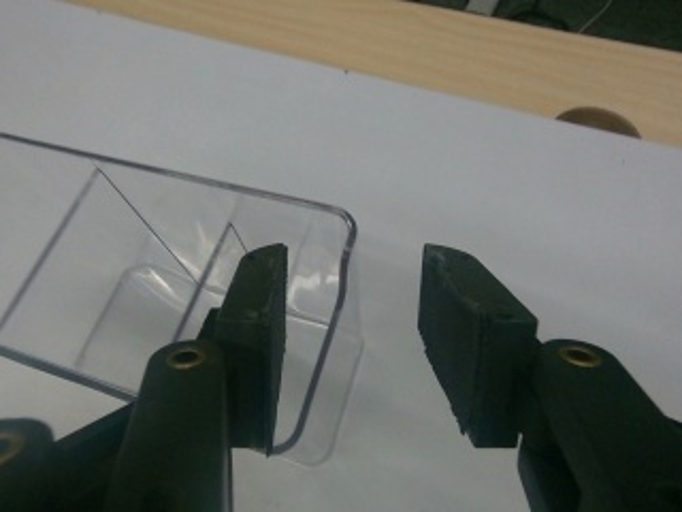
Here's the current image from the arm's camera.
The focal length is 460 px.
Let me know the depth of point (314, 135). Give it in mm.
about 263 millimeters
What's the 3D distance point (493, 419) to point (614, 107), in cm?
about 27.0 centimeters
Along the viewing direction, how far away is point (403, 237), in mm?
about 229 millimeters
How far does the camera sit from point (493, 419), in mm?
about 77 millimeters
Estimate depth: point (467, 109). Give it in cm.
about 26.1 centimeters
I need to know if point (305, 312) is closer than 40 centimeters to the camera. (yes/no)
yes
